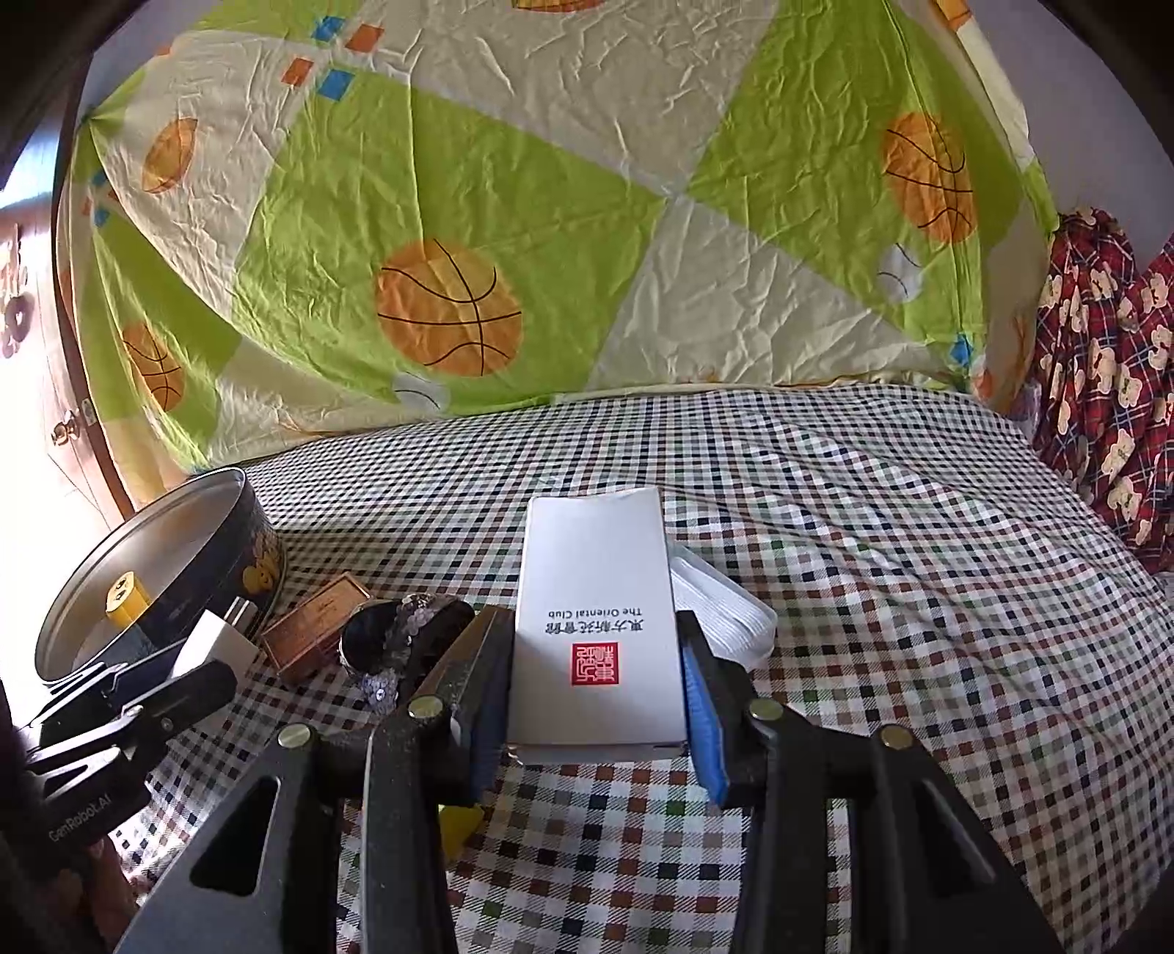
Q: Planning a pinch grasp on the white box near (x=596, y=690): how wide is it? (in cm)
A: About 4 cm
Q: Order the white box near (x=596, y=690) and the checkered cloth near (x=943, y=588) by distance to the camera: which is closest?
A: The white box
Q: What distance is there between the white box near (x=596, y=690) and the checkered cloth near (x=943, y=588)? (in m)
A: About 0.21 m
